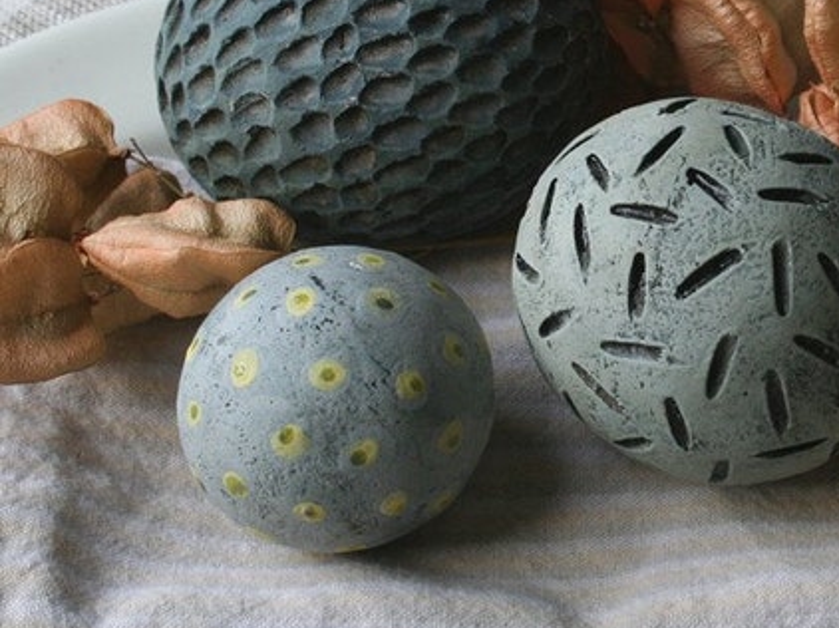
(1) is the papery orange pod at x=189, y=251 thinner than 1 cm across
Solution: No.
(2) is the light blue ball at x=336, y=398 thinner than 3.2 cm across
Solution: No.
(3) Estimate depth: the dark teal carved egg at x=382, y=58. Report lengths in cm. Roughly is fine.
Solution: ~57 cm.
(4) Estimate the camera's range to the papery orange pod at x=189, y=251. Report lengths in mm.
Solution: ~564 mm.
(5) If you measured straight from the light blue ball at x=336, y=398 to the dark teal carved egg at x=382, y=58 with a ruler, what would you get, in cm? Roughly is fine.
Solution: ~8 cm.
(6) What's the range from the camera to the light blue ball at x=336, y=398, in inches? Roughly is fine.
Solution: ~21 in.
